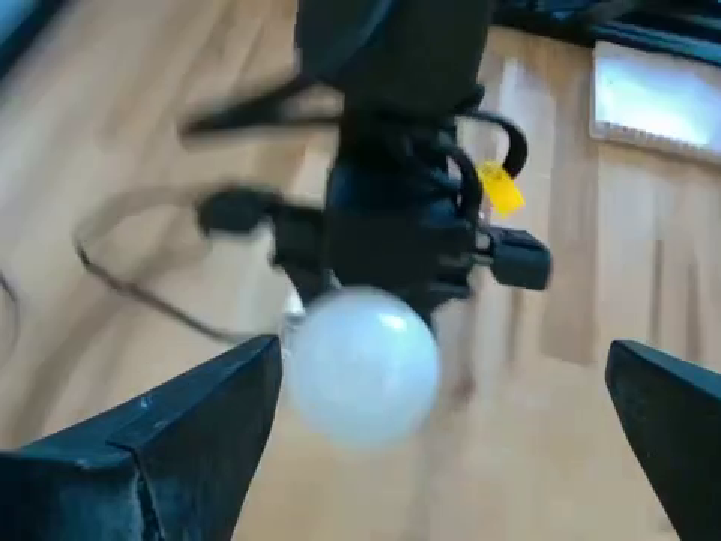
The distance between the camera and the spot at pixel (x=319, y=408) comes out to 17.7 cm.
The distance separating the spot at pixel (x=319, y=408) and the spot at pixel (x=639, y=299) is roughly 31.7 cm.
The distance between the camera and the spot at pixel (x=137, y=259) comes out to 37.9 cm.
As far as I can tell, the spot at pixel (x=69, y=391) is 33.4 cm from the camera.
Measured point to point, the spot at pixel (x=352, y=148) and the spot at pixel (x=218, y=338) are 20.0 cm apart.
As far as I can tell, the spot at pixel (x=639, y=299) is 38.1 cm from the camera.
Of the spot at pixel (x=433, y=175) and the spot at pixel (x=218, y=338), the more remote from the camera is the spot at pixel (x=218, y=338).
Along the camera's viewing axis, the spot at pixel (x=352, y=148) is 21.3 cm out.
